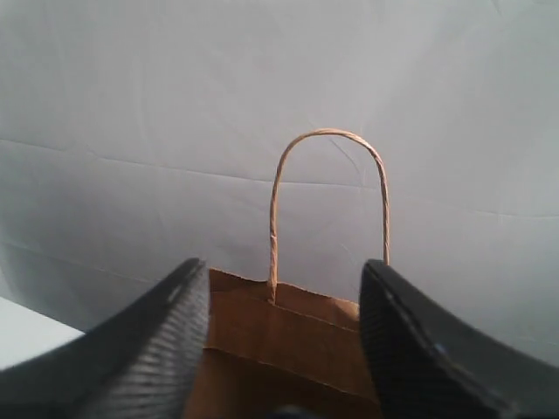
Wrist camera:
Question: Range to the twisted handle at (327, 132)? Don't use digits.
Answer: Fifty-five centimetres.

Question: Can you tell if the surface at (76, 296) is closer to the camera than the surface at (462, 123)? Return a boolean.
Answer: False

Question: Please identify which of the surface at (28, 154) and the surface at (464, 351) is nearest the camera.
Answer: The surface at (464, 351).

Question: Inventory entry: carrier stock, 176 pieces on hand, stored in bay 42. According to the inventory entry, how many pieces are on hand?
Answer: 176 pieces

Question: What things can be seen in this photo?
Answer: There is a brown paper bag with a looped handle, two dark gripper fingers and a pale grey backdrop.

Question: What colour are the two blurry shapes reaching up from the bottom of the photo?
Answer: They are black.

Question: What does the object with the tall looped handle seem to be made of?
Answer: Brown paper

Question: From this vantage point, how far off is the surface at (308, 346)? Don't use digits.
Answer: Twenty-six centimetres.

